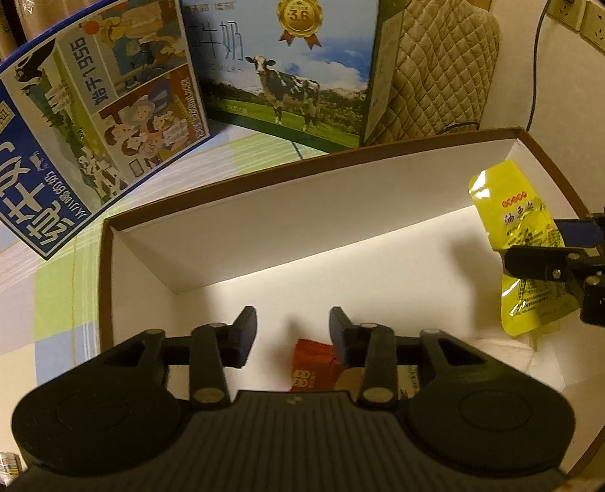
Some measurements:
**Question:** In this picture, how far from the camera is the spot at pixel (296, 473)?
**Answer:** 3.9cm

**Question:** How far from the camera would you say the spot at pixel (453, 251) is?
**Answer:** 26.3cm

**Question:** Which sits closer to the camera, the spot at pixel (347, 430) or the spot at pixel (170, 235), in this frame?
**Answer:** the spot at pixel (347, 430)

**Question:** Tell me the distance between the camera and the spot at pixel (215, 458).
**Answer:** 4.1cm

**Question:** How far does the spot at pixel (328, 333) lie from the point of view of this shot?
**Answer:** 22.7cm

